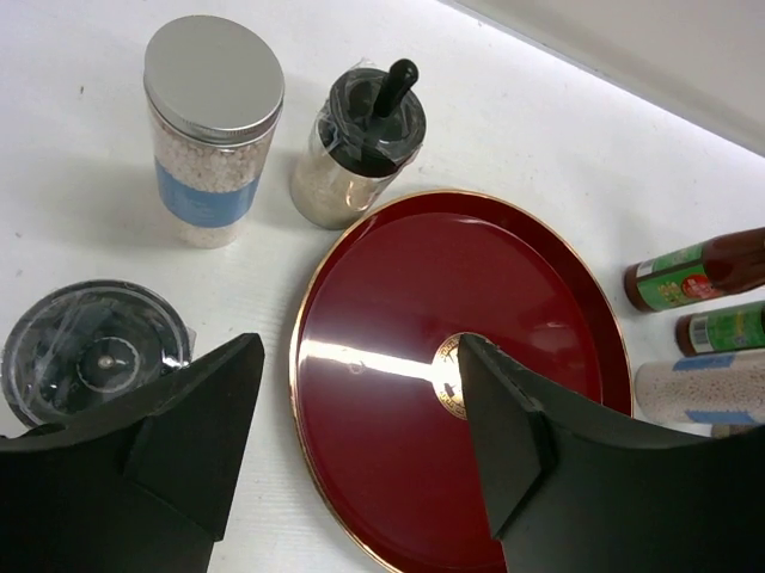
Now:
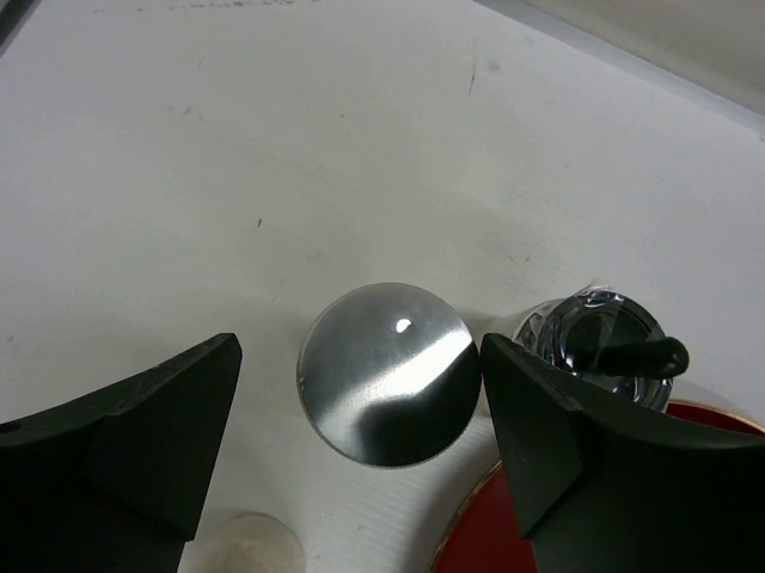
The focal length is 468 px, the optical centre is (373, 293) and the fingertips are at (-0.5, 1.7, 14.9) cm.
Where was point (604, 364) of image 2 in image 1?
[376, 110]
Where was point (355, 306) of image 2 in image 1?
[184, 25]
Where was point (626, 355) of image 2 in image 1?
[386, 91]
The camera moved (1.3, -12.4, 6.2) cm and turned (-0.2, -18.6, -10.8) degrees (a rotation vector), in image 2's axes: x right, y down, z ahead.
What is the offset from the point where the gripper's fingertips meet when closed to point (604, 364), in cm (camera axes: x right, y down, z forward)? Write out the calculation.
In image 1: (376, 110)
Lens distortion: small
With the camera's turn undone = (376, 110) rotated by (0.2, 18.6, 10.8) degrees = (571, 114)
Shift in y = 114 − 364 = -250 px
Pixels from centre = 114 − 293 = -179 px
Depth = (focal length × move down − pixels from centre × move ahead) ÷ shift = (468 × (-12.4) − (-179) × 6.2) ÷ (-250) = (-5803.2 − (-1109.8)) ÷ (-250) = -4693.4 ÷ (-250) = 18.8 cm
Right of the camera = (x − centre x) × depth ÷ focal length = (604 − 373) × 18.8 ÷ 468 = 9.3 cm
Down from the camera = (y − centre y) × depth ÷ focal length = (364 − 293) × 18.8 ÷ 468 = 2.9 cm
From the fingertips = (right, down, depth) − fingertips = (9.3, 2.9, 18.8) − (-0.5, 1.7, 14.9) = (9.8, 1.2, 3.9) cm
Between the fingers? no
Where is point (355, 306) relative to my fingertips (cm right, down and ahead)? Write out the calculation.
In image 1: (184, 25)
Lens distortion: small
With the camera's turn undone = (184, 25) rotated by (0.2, 18.6, 10.8) degrees = (394, 23)
Shift in y = 23 − 306 = -283 px
Pixels from centre = 23 − 293 = -270 px
Depth = (focal length × move down − pixels from centre × move ahead) ÷ shift = (468 × (-12.4) − (-270) × 6.2) ÷ (-283) = (-5803.2 − (-1674)) ÷ (-283) = -4129.2 ÷ (-283) = 14.6 cm
Right of the camera = (x − centre x) × depth ÷ focal length = (355 − 373) × 14.6 ÷ 468 = -0.6 cm
Down from the camera = (y − centre y) × depth ÷ focal length = (306 − 293) × 14.6 ÷ 468 = 0.4 cm
From the fingertips = (right, down, depth) − fingertips = (-0.6, 0.4, 14.6) − (-0.5, 1.7, 14.9) = (-0.1, -1.3, -0.3) cm
Between the fingers? maybe
